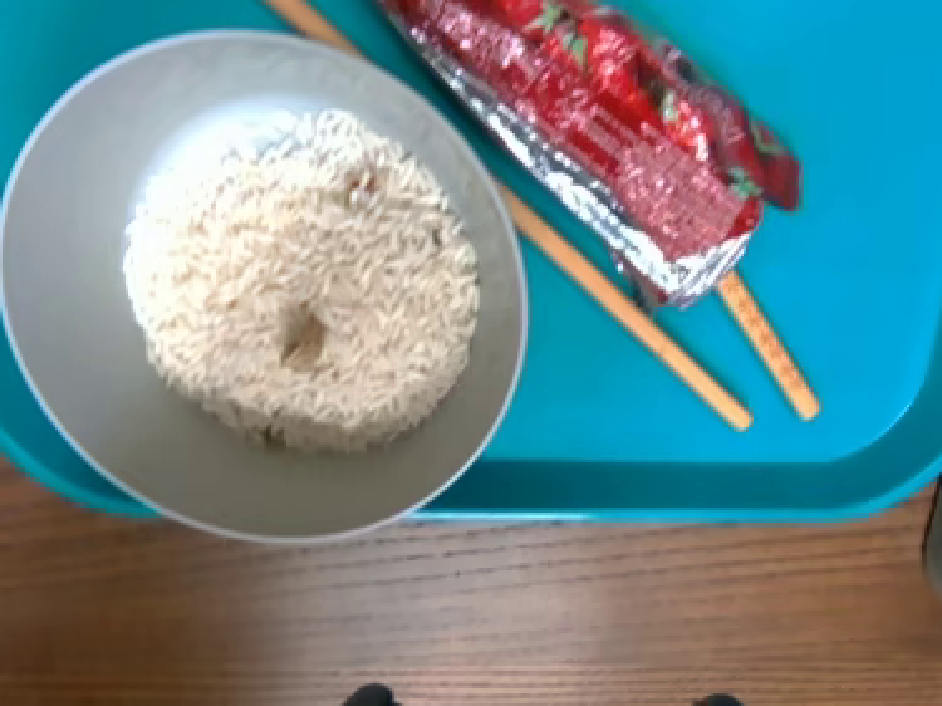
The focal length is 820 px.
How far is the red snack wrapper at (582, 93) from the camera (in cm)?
19.7
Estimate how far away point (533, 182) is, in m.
0.23
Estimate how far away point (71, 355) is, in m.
0.20
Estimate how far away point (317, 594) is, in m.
0.27
